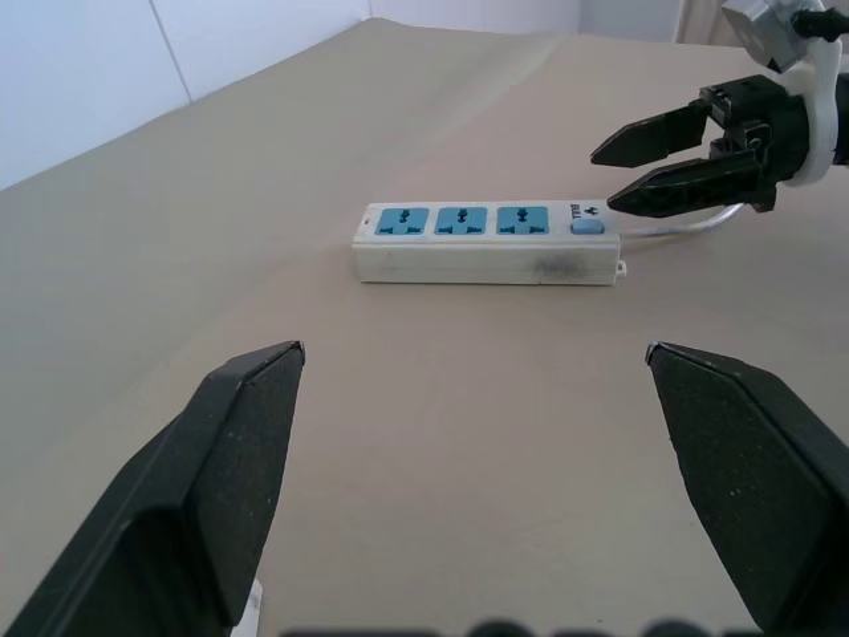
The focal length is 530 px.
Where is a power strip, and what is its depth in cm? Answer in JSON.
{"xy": [483, 242], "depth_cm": 33.6}
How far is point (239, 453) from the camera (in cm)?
7.1
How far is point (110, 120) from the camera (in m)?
0.631
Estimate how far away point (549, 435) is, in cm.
26.5
